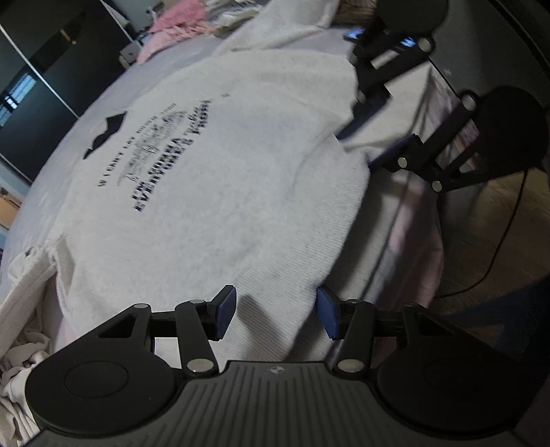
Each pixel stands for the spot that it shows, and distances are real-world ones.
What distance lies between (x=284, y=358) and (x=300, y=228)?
0.079 m

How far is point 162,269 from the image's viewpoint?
214mm

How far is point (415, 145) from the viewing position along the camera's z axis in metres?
0.132

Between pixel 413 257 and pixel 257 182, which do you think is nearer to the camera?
pixel 413 257

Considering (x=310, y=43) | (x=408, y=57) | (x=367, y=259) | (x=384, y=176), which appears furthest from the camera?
(x=310, y=43)

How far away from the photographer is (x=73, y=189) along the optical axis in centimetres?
37.7

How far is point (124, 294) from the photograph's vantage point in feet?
0.695

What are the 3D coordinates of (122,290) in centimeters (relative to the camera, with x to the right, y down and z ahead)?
(-15.2, 5.8, 21.7)

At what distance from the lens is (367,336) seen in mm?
75

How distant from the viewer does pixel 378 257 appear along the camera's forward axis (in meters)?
0.156

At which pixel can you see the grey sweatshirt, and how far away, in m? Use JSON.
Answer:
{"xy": [213, 179], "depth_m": 0.245}

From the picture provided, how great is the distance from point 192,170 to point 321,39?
37.2cm

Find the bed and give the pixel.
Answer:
(113, 90)

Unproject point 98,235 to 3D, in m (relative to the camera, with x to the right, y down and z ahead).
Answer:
(-0.233, 0.005, 0.280)

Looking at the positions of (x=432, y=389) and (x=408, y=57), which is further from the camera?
(x=408, y=57)

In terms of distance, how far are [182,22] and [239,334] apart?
1.370 m

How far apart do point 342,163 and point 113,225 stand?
0.272m

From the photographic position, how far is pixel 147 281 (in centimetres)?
21.2

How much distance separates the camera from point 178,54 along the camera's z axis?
2.525ft
